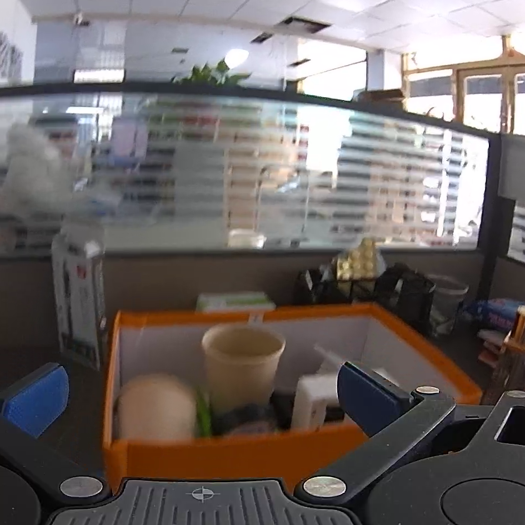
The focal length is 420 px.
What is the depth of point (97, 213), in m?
0.504
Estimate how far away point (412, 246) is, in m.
0.607
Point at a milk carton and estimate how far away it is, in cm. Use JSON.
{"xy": [80, 296], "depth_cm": 46.6}
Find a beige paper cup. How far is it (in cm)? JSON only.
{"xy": [244, 365], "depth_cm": 33.8}
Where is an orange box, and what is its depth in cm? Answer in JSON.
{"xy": [231, 454], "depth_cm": 22.7}
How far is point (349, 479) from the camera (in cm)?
6.2
